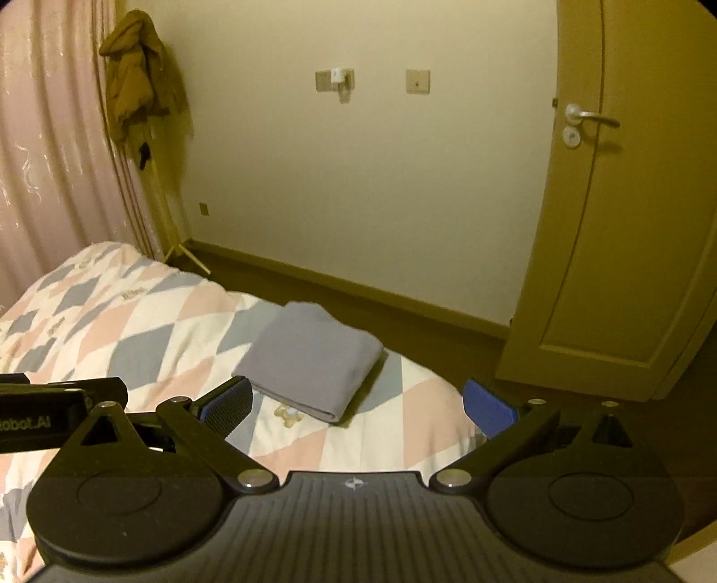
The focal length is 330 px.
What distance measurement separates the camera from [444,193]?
47.93 inches

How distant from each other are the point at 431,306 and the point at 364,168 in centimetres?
68.6

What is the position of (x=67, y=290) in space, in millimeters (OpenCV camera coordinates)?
(-958, -58, 812)

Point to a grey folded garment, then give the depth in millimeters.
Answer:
(312, 359), 553 millimeters

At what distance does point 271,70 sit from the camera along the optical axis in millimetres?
1187

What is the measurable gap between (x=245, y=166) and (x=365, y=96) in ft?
2.52

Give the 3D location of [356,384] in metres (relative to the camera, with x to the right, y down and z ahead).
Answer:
(0.000, 0.119, 0.517)

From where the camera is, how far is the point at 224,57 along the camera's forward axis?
1.21 m

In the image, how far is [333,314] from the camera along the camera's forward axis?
1.62 metres

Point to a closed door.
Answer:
(628, 224)

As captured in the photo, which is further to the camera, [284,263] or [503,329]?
[284,263]

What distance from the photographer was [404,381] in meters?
0.54

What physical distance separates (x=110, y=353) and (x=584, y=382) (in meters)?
1.49

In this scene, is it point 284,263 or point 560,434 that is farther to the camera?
point 284,263

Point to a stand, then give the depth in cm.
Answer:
(160, 187), 169.3 cm

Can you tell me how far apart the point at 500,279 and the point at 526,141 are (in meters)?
0.58

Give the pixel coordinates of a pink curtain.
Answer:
(54, 157)

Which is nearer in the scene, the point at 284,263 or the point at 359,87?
the point at 359,87

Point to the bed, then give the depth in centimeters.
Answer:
(135, 323), 60.9 centimeters

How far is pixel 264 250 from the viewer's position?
1882mm

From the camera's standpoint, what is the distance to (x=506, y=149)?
1007 mm

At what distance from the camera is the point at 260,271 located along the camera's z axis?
1.94 metres
